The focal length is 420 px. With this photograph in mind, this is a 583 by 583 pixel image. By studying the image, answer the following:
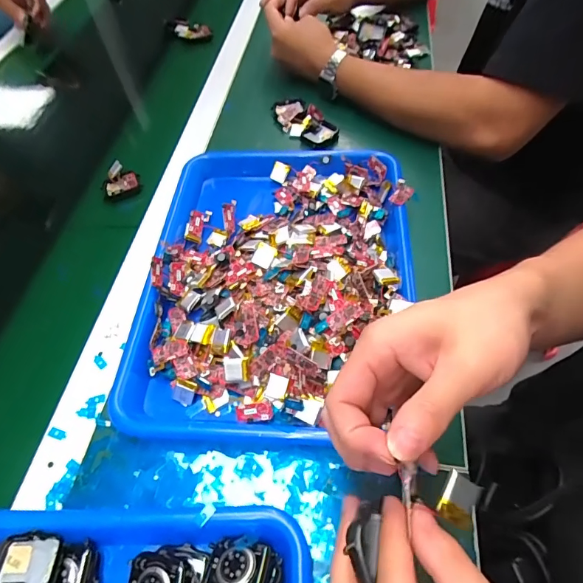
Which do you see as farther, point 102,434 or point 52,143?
point 52,143

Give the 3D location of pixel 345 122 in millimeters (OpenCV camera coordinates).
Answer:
(72, -223, 556)

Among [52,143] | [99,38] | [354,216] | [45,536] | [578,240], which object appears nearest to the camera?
[45,536]

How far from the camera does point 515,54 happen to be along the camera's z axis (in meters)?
0.430

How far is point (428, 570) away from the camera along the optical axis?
185 millimetres

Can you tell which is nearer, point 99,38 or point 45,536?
point 45,536

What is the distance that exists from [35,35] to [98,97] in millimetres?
468

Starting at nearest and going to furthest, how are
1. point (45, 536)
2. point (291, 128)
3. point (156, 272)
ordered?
point (45, 536) < point (156, 272) < point (291, 128)

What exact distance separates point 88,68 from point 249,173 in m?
0.926

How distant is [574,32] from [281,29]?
0.347 m

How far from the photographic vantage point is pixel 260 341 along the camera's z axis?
1.147 ft

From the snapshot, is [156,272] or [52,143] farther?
[52,143]

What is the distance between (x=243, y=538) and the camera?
0.284m

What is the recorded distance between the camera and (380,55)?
2.128 ft

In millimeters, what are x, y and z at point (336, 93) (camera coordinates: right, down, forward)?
(61, -267, 568)

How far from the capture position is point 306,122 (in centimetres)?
54.6

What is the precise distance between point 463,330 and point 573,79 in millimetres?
383

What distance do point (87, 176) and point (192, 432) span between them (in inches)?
51.51

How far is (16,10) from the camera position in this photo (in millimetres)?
712

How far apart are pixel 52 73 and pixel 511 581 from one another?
3.320 feet

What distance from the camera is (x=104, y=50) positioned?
108.4 cm

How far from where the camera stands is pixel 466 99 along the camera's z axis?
1.499 ft

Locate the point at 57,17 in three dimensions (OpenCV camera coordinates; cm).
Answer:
(-57.9, -68.0, 104.3)
